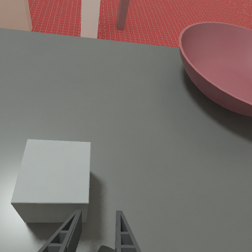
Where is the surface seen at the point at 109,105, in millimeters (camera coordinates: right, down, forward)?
(-17, -21, 215)

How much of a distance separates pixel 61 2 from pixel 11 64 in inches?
99.79

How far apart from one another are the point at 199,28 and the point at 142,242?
264 millimetres

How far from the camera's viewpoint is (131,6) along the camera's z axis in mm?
2572

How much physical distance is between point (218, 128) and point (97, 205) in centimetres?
14.9

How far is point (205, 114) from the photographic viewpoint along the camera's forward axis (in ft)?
0.770

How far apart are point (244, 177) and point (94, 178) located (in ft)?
0.439

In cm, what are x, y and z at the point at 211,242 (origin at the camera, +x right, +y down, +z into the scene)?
(6.1, 8.3, 15.1)

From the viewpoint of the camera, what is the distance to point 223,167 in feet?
0.637

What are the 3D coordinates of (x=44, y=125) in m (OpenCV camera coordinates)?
(-0.073, 0.000, 0.184)

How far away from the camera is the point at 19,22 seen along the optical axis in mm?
1708

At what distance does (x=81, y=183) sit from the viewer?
0.118 metres

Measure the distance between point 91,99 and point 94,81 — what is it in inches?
1.20

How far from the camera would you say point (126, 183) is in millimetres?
166

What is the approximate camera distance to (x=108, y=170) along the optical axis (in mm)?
169

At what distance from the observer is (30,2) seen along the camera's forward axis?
2.177 metres

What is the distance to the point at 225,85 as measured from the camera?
27.0 centimetres

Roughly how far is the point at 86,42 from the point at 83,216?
0.228 metres
